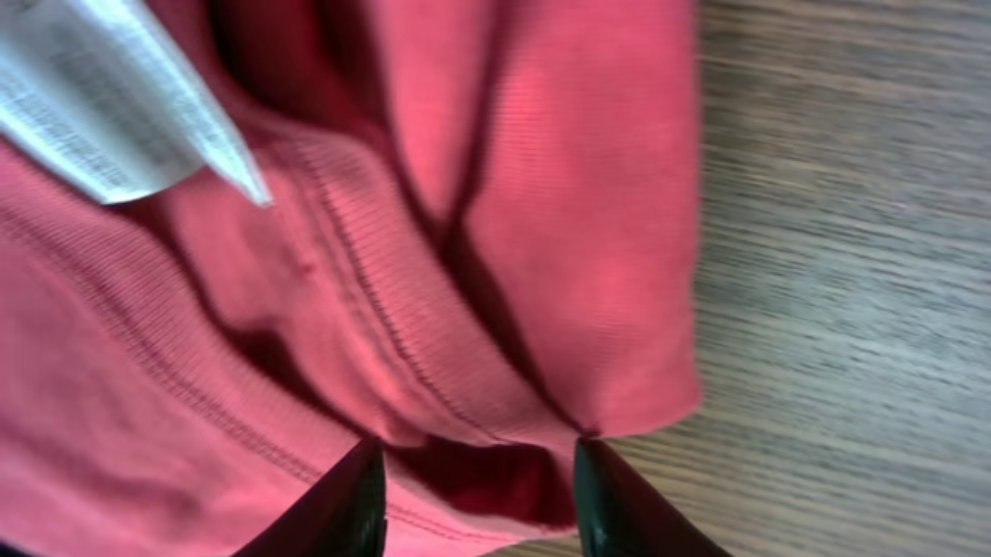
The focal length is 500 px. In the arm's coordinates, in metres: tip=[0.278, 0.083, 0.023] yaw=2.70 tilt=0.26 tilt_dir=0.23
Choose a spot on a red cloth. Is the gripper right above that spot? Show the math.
Red cloth: pixel (438, 308)
Spot straight below the gripper: (492, 448)
Error right in the image ≈ -0.010 m
Error up in the image ≈ 0.031 m
Image right, in the arm's axes = (cos(yaw), sin(yaw)) = (cos(2.70), sin(2.70)) = (-0.904, 0.427)
Image up, in the arm's axes = (-sin(yaw), cos(yaw)) = (-0.427, -0.904)
Move = error right × image right + error up × image up = -0.010 × (-0.904, 0.427) + 0.031 × (-0.427, -0.904) = (-0.004, -0.032) m
Goal = tip + move = (0.278, 0.083) + (-0.004, -0.032) = (0.274, 0.051) m
Distance to move = √((-0.004)² + (-0.032)²) = 0.032 m
Lined up (within 0.02 m)? 0.032 ≥ 0.02, so no
